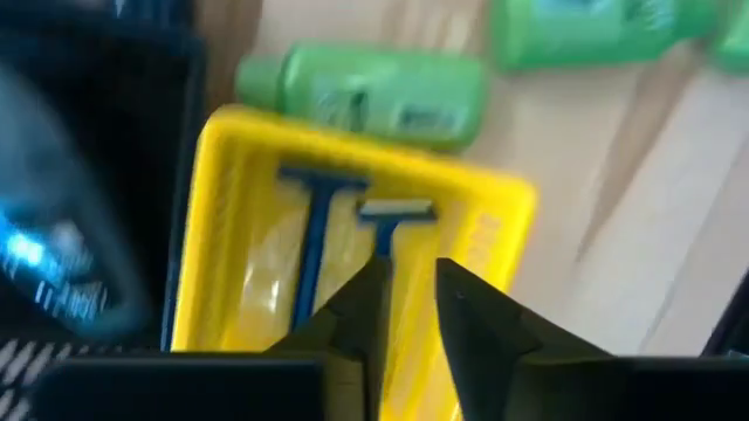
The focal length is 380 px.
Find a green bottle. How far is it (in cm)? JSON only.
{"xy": [404, 97], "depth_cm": 15.0}
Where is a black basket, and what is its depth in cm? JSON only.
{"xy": [118, 70], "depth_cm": 11.7}
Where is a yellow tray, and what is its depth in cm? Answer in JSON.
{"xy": [485, 200], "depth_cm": 15.3}
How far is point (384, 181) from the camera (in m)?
0.17
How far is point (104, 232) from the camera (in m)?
0.13
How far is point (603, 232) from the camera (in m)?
0.22
